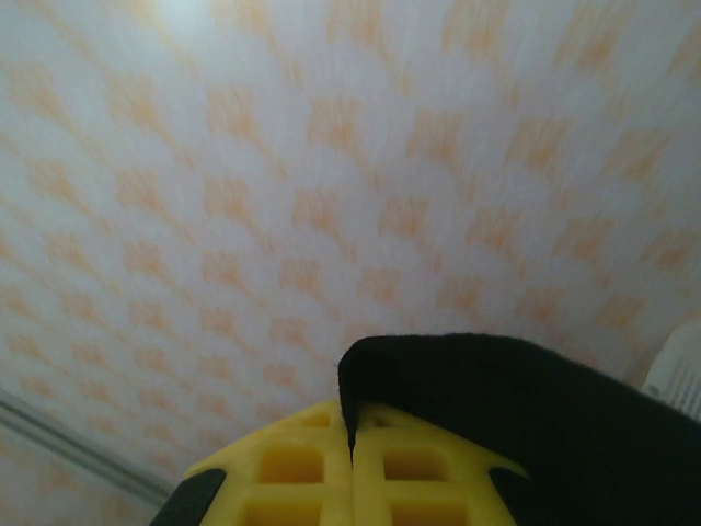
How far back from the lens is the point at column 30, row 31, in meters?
0.362 m

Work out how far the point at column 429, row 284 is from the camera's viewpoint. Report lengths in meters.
0.494 m

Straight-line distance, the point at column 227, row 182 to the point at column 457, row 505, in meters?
0.419 m

